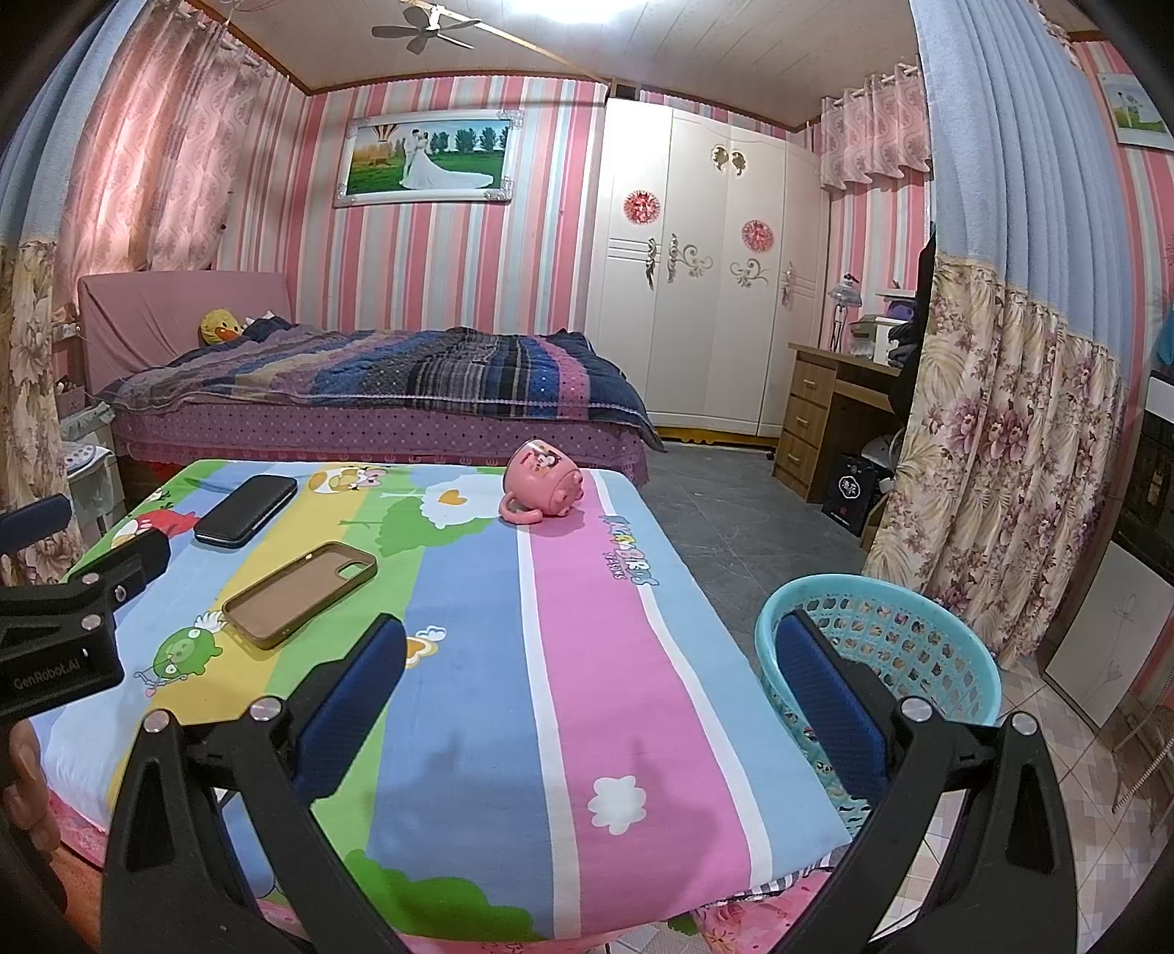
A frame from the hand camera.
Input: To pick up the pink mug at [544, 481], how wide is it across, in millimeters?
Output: 85 mm
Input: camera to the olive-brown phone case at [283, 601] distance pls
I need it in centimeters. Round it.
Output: 31 cm
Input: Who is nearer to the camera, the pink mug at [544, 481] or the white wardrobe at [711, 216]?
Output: the pink mug
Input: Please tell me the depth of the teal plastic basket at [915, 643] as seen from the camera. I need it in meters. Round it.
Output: 0.37 m
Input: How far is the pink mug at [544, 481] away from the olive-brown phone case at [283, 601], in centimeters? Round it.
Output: 30 cm
